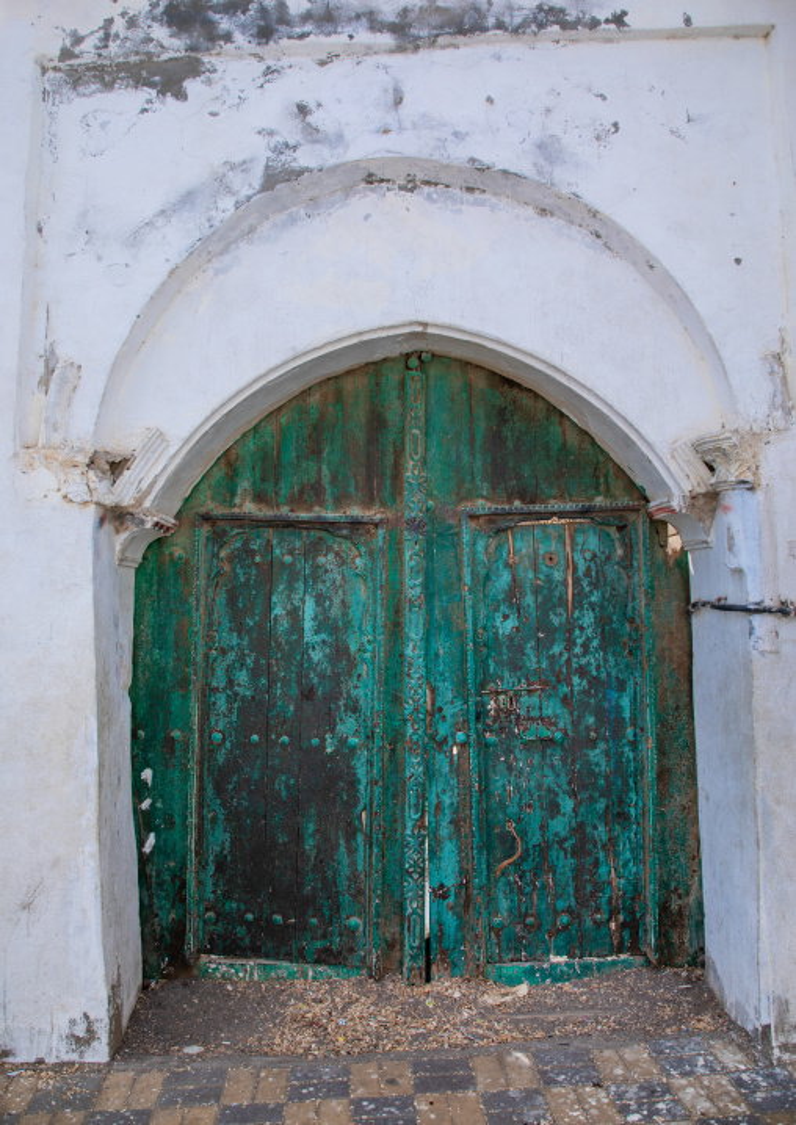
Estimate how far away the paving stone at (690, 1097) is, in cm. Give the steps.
Edge pixels: (683, 1077), (707, 1117)
Physical size ≈ 13.8 cm
Size in the image = √((707 − 683)² + (1117 − 1077)²) = 47 px
Focal length ≈ 780 px
Distance = focal length × physical size / size in the image = 780 × 13.8 / 47 = 229.0 cm
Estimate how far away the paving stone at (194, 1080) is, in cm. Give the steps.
Edge pixels: (168, 1074), (224, 1082)
Physical size ≈ 17.6 cm
Size in the image = √((224 − 168)² + (1082 − 1074)²) = 57 px
Distance = focal length × physical size / size in the image = 780 × 17.6 / 57 = 240.8 cm
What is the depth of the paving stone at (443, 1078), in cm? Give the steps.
Edge pixels: (413, 1077), (473, 1074)
Physical size ≈ 18.3 cm
Size in the image = √((473 − 413)² + (1077 − 1074)²) = 60 px
Distance = focal length × physical size / size in the image = 780 × 18.3 / 60 = 237.9 cm
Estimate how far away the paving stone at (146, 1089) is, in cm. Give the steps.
Edge pixels: (154, 1070), (138, 1109)
Physical size ≈ 12.9 cm
Size in the image = √((154 − 138)² + (1109 − 1070)²) = 42 px
Distance = focal length × physical size / size in the image = 780 × 12.9 / 42 = 239.6 cm
